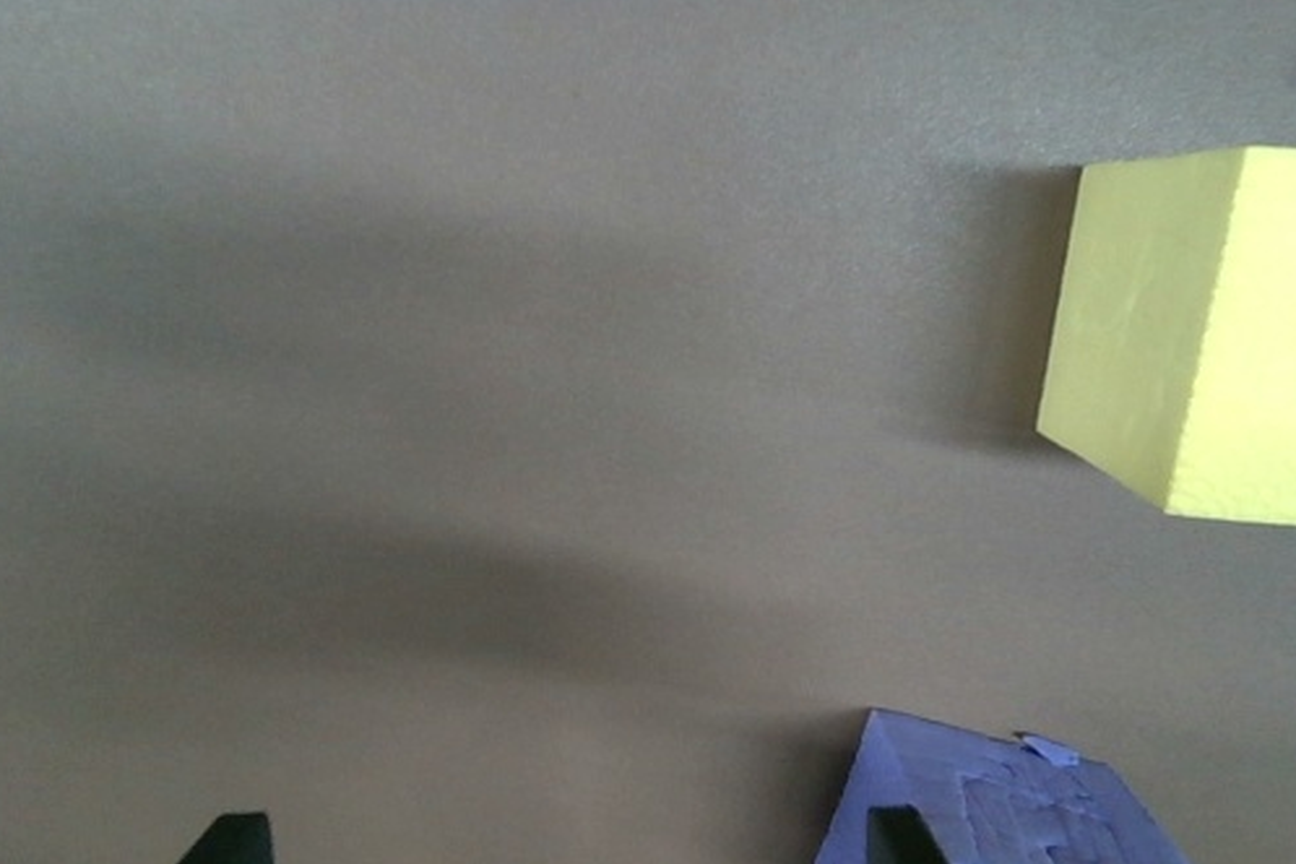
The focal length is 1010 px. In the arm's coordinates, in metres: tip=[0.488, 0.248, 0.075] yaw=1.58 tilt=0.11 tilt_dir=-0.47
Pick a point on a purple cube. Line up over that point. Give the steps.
Purple cube: pixel (1021, 854)
Where the gripper would land: (607, 630)
Offset right in the image ≈ 0.086 m
Offset up in the image ≈ -0.029 m
Image right, in the arm's axes = (cos(yaw), sin(yaw)) = (cos(1.58), sin(1.58)) = (-0.009, 1.000)
Image up, in the arm's axes = (-sin(yaw), cos(yaw)) = (-1.000, -0.009)
Move = offset right × image right + offset up × image up = 0.086 × (-0.009, 1.000) + (-0.029) × (-1.000, -0.009) = (0.028, 0.086) m
Target = tip + move = (0.488, 0.248) + (0.028, 0.086) = (0.516, 0.334) m
Length of the move = √(0.028² + 0.086²) = 0.090 m
Lined up before the move (within 0.02 m)? 0.090 ≥ 0.02, so no
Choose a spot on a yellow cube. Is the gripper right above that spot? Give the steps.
Yellow cube: pixel (1271, 334)
Where the gripper would land: (607, 630)
Offset right in the image ≈ 0.113 m
Offset up in the image ≈ 0.077 m
Image right, in the arm's axes = (cos(yaw), sin(yaw)) = (cos(1.58), sin(1.58)) = (-0.009, 1.000)
Image up, in the arm's axes = (-sin(yaw), cos(yaw)) = (-1.000, -0.009)
Move = offset right × image right + offset up × image up = 0.113 × (-0.009, 1.000) + 0.077 × (-1.000, -0.009) = (-0.078, 0.112) m
Target = tip + move = (0.488, 0.248) + (-0.078, 0.112) = (0.410, 0.360) m
Length of the move = √((-0.078)² + 0.112²) = 0.136 m
Lined up (within 0.02 m)? 0.136 ≥ 0.02, so no
